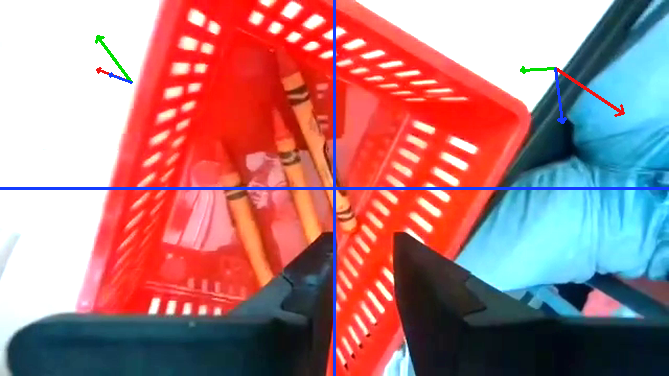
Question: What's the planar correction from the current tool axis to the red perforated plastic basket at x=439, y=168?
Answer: Move 32 mm right and 16 mm up to align with the red perforated plastic basket at x=439, y=168.

